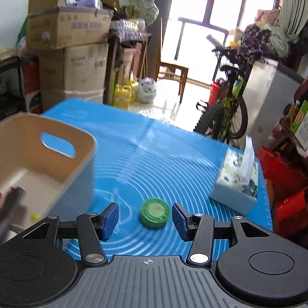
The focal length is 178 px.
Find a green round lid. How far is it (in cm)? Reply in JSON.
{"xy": [155, 212], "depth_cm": 27.3}
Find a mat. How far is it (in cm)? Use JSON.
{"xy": [173, 152], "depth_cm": 42.8}
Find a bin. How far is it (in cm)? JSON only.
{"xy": [30, 152], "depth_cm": 28.9}
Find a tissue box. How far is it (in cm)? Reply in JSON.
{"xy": [236, 184], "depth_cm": 29.9}
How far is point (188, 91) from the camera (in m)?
2.364
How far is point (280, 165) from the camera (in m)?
0.777
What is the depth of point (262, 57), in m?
1.097
